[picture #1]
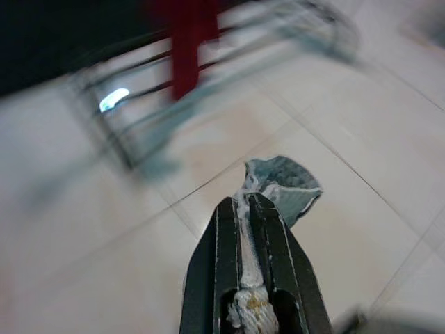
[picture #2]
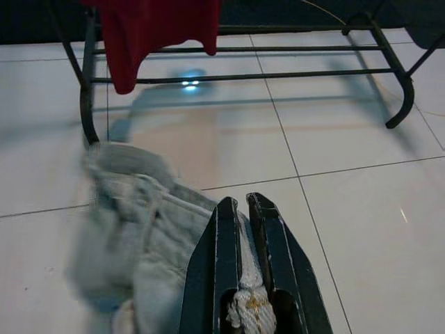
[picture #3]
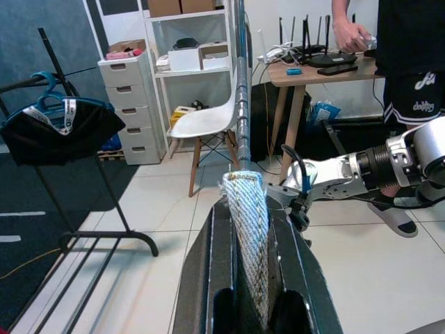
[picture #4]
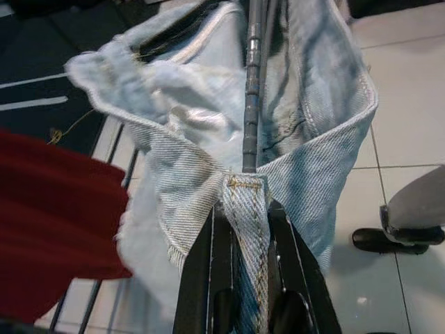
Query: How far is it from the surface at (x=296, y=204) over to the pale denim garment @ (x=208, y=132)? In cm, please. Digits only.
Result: 7.4
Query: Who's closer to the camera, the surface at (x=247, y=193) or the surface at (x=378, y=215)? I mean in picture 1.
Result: surface at (x=247, y=193)
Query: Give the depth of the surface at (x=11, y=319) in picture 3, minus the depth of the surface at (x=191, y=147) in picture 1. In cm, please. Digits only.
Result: 21.0
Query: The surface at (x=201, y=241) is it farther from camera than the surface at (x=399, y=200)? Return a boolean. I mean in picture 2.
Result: false
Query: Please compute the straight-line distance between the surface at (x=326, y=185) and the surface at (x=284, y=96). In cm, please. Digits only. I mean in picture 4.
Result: 9.6
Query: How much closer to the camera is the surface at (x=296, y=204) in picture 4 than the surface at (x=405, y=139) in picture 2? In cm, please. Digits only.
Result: 84.5
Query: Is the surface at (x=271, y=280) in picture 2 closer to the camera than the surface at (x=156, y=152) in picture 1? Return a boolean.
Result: true
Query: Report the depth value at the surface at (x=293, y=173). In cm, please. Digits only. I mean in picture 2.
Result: 83.5
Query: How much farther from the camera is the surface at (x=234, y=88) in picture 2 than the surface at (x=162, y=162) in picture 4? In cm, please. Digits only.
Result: 82.1
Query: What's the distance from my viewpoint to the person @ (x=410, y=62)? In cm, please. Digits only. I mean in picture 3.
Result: 94.7
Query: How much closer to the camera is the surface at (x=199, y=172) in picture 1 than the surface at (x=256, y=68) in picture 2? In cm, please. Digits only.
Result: 16.6
